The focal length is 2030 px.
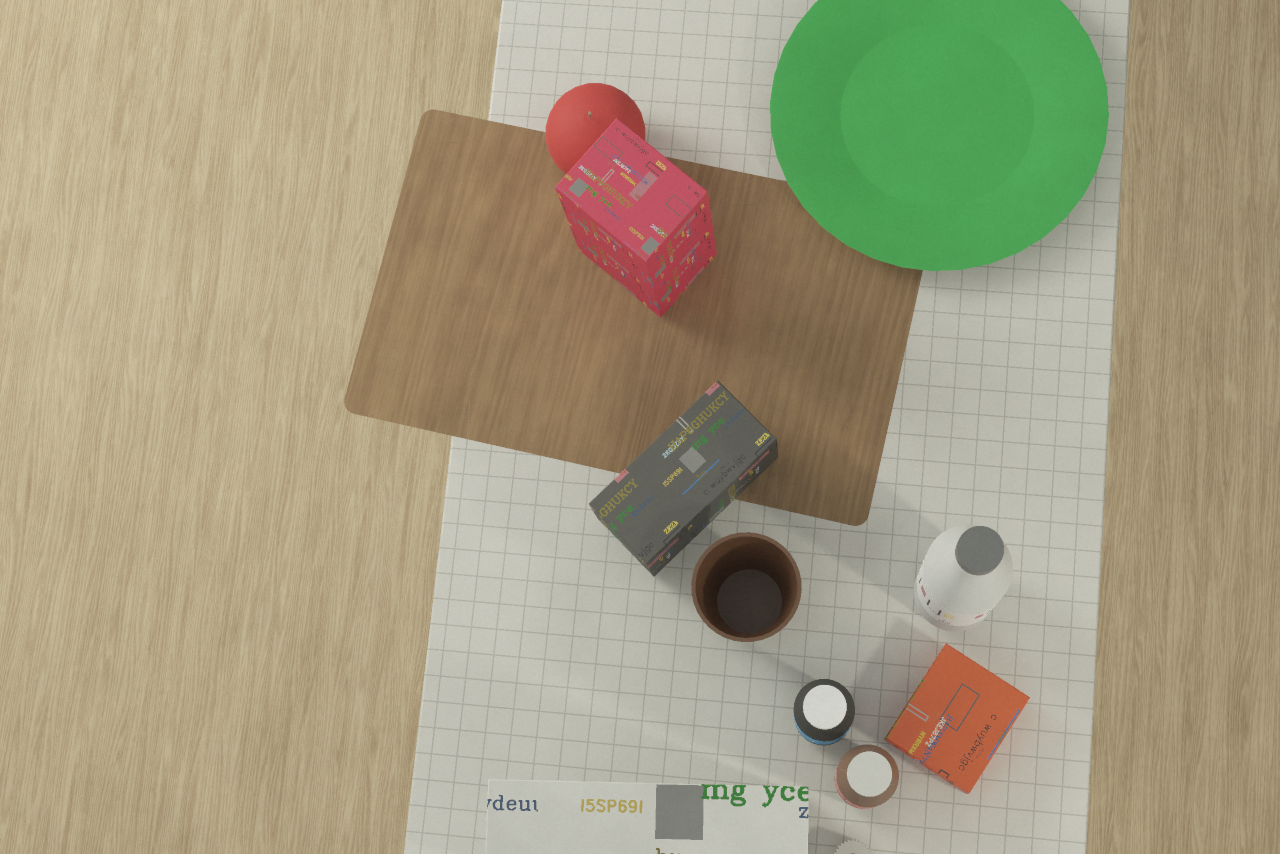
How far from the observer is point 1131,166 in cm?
219.7

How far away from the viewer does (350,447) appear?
2203mm

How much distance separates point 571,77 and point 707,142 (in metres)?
0.123

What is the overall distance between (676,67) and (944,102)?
0.215m

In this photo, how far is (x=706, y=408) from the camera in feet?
4.891

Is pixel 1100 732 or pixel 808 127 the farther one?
pixel 1100 732

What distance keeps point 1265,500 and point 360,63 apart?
1.097m

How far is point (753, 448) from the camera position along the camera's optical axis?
4.862 ft

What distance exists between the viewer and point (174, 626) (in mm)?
2179

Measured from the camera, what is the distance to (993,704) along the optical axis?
1477 millimetres

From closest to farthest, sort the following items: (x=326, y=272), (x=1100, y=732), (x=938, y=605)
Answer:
(x=938, y=605) < (x=1100, y=732) < (x=326, y=272)

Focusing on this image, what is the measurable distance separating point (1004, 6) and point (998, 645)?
1.649ft

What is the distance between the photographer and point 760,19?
1627 millimetres

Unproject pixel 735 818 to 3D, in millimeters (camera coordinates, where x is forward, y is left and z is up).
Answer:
(1216, -57, -235)

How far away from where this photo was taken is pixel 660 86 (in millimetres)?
1622

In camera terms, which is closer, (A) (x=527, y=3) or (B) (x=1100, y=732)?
(A) (x=527, y=3)

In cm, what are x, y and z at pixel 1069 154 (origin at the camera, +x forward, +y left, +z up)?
(157.1, -33.3, 21.1)
